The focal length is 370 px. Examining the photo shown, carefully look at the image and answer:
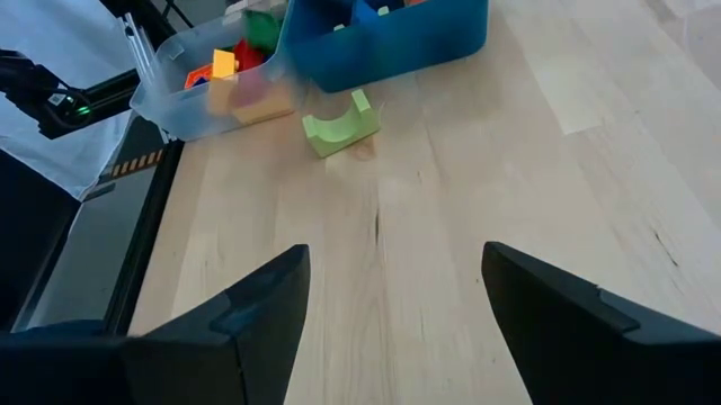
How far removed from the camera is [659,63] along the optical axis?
26.3 cm

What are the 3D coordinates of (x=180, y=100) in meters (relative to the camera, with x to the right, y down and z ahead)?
(-0.183, -0.104, 0.373)

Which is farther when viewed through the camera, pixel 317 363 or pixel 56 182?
pixel 56 182

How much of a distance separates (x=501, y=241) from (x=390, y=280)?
7.8 centimetres

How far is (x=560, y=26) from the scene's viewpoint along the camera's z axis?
31.8 centimetres

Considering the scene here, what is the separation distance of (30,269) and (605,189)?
6.985ft

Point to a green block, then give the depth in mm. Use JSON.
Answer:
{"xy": [339, 126], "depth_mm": 328}

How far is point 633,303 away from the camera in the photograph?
6.7 cm

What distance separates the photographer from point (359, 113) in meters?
0.310

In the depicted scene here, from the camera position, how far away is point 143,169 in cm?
183.7

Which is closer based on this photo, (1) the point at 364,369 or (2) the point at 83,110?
(1) the point at 364,369

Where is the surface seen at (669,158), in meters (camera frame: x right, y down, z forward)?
(0.194, -0.028, 0.226)

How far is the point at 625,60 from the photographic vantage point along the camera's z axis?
0.904 feet

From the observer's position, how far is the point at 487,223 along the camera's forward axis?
247mm

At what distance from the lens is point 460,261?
0.240 meters

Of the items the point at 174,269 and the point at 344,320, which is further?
the point at 174,269

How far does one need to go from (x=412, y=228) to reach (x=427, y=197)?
28 millimetres
